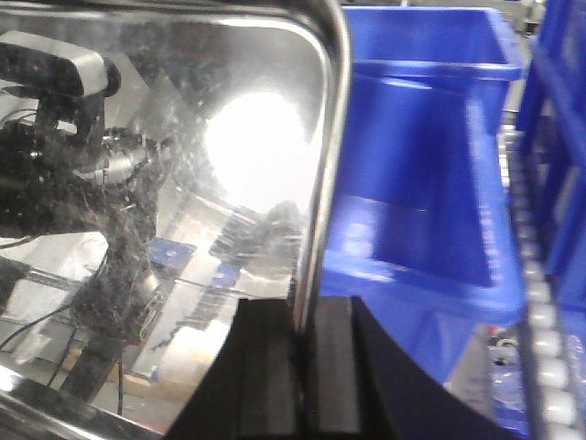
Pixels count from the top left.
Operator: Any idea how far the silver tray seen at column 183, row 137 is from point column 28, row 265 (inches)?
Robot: 3.7 inches
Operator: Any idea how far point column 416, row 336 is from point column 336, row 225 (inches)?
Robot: 12.4 inches
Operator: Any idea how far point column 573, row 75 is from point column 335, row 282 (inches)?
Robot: 16.2 inches
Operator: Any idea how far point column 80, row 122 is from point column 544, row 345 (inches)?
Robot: 17.8 inches
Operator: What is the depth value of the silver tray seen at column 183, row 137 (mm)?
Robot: 174 millimeters
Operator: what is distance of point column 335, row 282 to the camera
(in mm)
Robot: 288 millimeters
